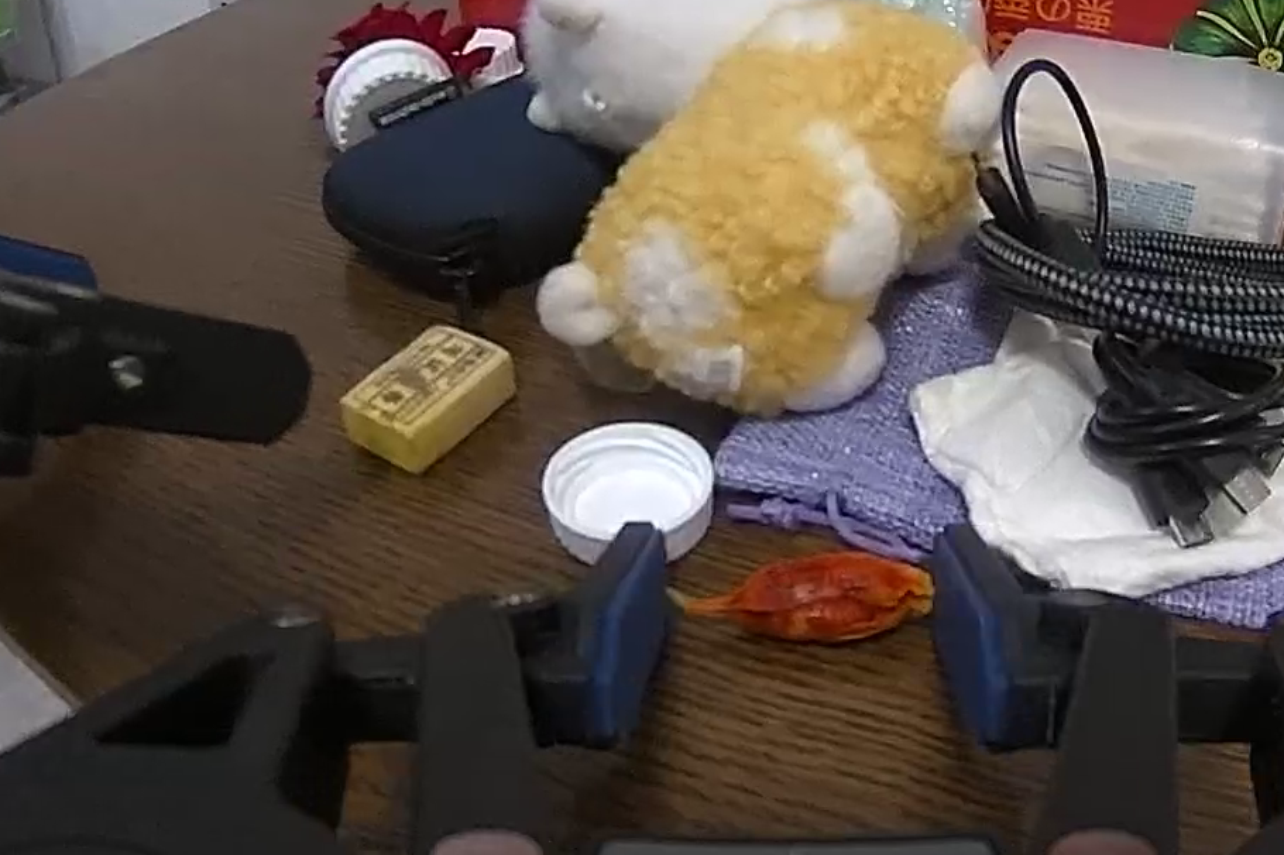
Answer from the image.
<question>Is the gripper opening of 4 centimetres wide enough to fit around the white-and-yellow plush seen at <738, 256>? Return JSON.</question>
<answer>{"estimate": false}</answer>
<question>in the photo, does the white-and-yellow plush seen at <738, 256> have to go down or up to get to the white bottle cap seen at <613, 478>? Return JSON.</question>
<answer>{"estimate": "down"}</answer>
